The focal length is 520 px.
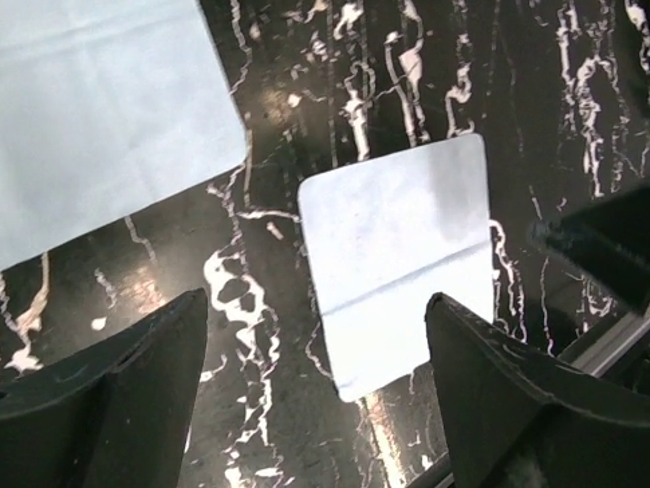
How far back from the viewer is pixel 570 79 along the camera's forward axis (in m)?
0.38

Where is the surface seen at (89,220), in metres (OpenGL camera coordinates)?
(-0.097, 0.010, -0.213)

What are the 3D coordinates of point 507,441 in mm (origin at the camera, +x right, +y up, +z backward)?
(30, -33, -87)

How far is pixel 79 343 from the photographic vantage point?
218 millimetres

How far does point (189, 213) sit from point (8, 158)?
74 millimetres

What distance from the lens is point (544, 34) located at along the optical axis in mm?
354

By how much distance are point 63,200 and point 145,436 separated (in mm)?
140

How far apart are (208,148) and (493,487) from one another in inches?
7.33

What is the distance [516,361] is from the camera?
9.4 cm

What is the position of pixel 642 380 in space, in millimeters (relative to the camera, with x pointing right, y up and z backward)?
(284, -122, -466)

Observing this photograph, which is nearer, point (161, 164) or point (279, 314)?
point (161, 164)

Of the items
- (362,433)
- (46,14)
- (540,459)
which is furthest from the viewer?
(362,433)

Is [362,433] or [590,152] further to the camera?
[590,152]

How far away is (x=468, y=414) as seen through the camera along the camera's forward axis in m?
0.11

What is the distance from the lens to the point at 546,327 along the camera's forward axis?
1.335ft

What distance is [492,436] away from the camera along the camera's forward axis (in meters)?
0.09

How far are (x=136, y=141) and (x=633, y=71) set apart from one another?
0.40 metres

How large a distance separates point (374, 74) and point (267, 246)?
0.11m

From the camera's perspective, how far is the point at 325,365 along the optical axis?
0.959 feet

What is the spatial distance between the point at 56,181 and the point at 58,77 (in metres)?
0.04

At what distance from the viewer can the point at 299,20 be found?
252 mm

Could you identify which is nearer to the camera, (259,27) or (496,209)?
(259,27)

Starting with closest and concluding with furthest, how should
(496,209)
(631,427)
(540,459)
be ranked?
(631,427) → (540,459) → (496,209)
